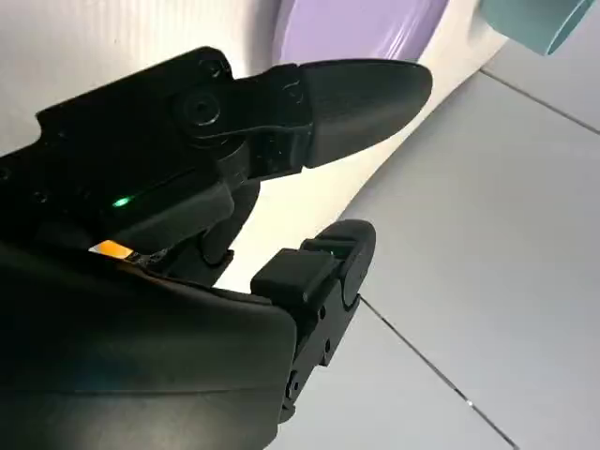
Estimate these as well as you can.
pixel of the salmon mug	not in frame
point (520, 210) distance from lens	589 mm
point (584, 226) z-depth	556 mm
nearer of point (524, 143) and the mug	the mug
